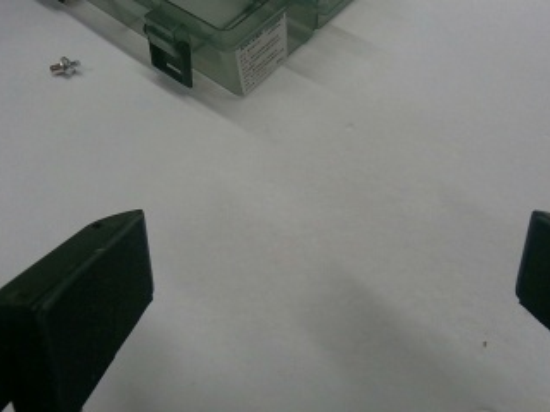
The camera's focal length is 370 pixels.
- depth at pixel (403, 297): 0.145 m
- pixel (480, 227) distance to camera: 0.155 m
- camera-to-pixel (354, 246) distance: 0.156 m
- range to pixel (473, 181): 0.165 m
